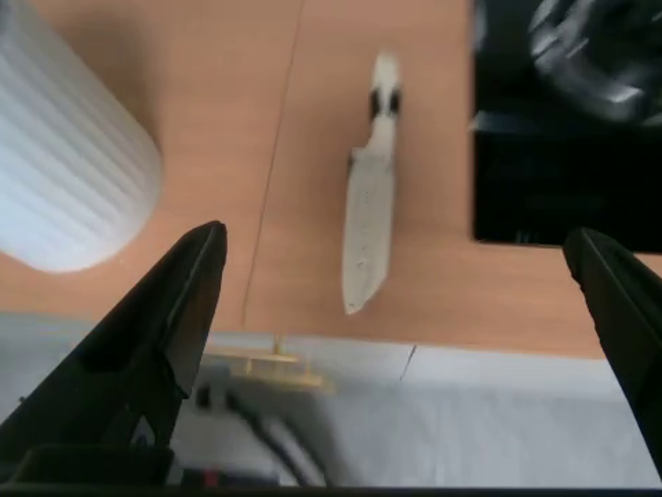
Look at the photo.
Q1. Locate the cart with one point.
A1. There isn't a cart in this view.

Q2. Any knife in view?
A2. Yep.

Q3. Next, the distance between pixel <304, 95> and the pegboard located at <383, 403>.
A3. I can't spot any pegboard.

